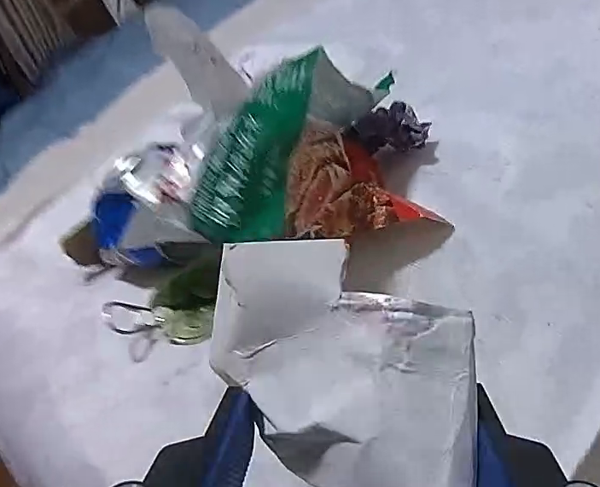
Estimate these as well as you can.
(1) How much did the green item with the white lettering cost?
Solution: The photo can't tell me its price.
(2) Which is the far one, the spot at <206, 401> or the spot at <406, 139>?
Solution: The spot at <406, 139>
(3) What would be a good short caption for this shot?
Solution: Gripper holding white packaging beside a litter pile
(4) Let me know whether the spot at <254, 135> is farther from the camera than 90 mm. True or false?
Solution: True
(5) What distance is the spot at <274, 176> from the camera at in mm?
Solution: Approx. 200 mm
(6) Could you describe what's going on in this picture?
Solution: A gripper with dark blue and black fingers is holding a creased white piece of packaging in the foreground. Behind it, a pile of mixed litter sits on a white surface, including something green with white lettering, crumpled brown material and a dark crumpled piece. Parts of the view are blurry.
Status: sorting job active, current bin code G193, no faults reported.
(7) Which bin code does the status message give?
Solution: G193
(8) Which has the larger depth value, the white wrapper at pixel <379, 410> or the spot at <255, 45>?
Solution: The spot at <255, 45>
